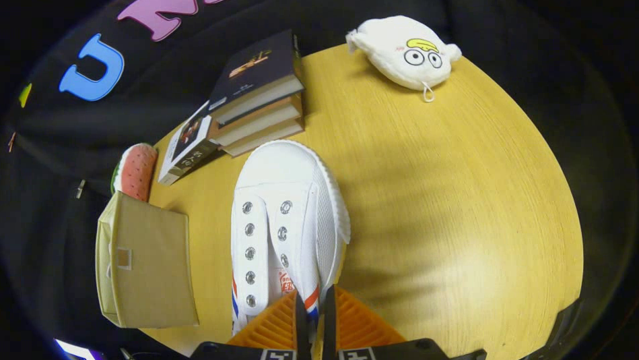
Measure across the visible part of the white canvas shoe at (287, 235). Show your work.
Real size ≈ 8.3 cm
Endpoints: (231, 237), (350, 234)
Size in pixels = √((350 − 231)² + (237 − 234)²) = 119 px
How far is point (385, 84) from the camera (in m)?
0.334
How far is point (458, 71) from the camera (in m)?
0.277
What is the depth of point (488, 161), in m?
0.224
